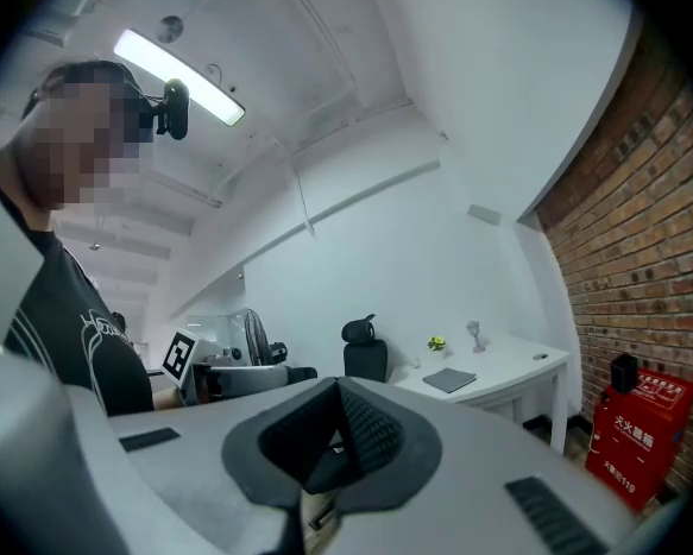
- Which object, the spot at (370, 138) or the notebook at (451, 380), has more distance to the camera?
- The spot at (370, 138) lies farther out.
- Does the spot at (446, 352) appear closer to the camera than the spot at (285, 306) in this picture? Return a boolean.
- true
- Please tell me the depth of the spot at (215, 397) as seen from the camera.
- Estimated at 5 in.
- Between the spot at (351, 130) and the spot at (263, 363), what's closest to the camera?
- It's the spot at (263, 363).
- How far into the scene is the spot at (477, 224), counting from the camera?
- It's roughly 42 in from the lens.
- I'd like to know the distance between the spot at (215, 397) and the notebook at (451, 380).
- Looks like 32 in.
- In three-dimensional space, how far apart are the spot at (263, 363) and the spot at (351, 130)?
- Looks like 89 in.
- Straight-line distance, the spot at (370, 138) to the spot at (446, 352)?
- It's about 75 in.
